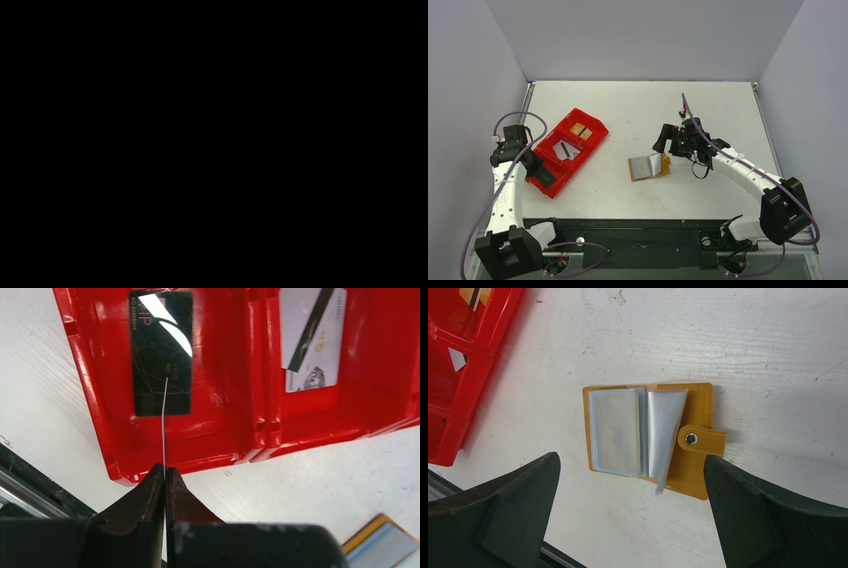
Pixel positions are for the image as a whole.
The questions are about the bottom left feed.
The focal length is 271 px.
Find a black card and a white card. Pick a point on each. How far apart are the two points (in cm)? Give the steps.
Black card: pixel (161, 350), depth ≈ 23.8 cm
White card: pixel (311, 338), depth ≈ 24.7 cm
Offset in the image plane ≈ 13.9 cm
Depth offset = 24.7 − 23.8 = 0.9 cm
Distance = √(offset in the image plane² + depth offset²) = √(13.9² + 0.9²) = 13.9 cm
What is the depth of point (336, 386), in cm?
27.0
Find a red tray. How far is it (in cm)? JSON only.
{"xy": [93, 400], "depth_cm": 17.7}
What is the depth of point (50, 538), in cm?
3.1
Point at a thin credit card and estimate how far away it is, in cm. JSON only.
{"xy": [163, 435], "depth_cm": 26.9}
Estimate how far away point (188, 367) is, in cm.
24.6
